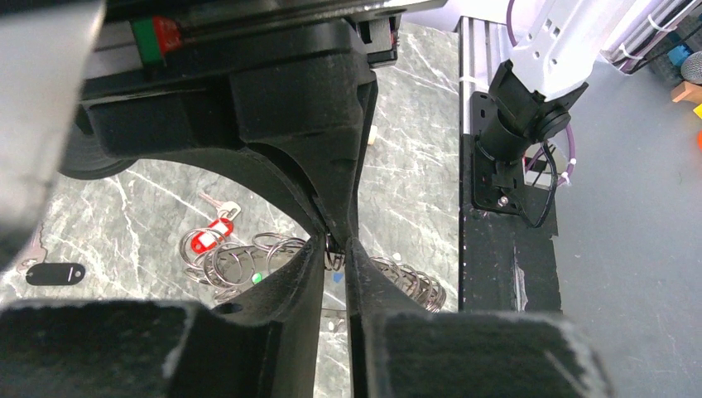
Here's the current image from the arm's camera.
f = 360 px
**Numbering the items starting from the image's left edge, which gets number 1, the small black-tagged key at (50, 274) or the red key at (203, 242)?**
the small black-tagged key

**Which sits closer to the frame's left border: the small black-tagged key at (50, 274) or the red key at (203, 242)?**
the small black-tagged key

